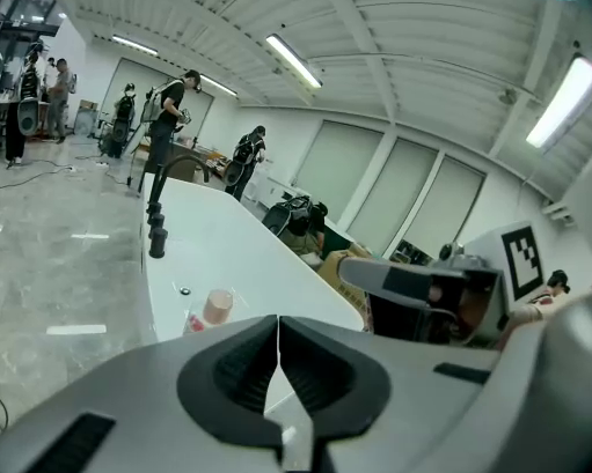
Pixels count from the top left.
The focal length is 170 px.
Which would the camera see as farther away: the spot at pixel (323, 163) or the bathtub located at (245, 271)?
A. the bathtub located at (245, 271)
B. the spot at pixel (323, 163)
B

